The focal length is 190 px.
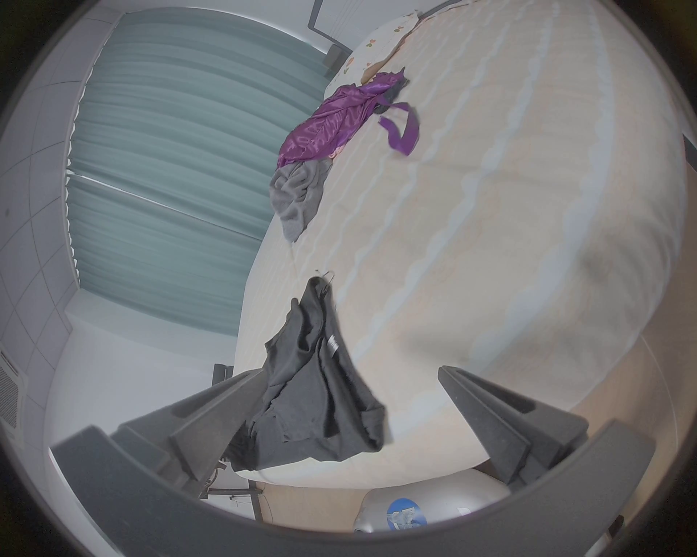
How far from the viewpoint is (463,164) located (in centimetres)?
12.9

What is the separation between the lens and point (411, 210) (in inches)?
6.61

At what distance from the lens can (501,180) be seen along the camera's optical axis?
9.9 centimetres

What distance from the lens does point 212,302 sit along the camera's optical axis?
6.525 ft

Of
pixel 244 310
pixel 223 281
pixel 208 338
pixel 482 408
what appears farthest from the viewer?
pixel 208 338

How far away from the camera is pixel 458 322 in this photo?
106mm

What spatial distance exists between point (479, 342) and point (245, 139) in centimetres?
177.8

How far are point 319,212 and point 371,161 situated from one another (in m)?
0.160

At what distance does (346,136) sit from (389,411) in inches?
20.66

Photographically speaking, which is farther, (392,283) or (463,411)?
(392,283)

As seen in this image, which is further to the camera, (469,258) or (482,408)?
(469,258)

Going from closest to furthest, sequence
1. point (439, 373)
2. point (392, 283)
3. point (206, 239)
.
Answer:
point (439, 373) < point (392, 283) < point (206, 239)

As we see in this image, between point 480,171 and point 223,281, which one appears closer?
point 480,171

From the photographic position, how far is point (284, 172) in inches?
16.42

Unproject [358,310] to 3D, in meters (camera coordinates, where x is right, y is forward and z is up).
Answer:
(0.011, 0.193, -0.033)

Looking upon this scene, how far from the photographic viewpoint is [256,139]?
118.1 centimetres

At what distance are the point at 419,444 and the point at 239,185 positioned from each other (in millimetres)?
1831

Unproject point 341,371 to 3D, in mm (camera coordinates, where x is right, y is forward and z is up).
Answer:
(-7, 179, -94)

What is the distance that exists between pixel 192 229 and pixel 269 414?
1.888 metres

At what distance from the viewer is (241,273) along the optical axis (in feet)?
6.195

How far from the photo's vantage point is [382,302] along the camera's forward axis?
0.169m

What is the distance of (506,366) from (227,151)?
1836 mm

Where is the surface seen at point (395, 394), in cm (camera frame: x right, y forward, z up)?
(3.5, 12.6, -8.7)
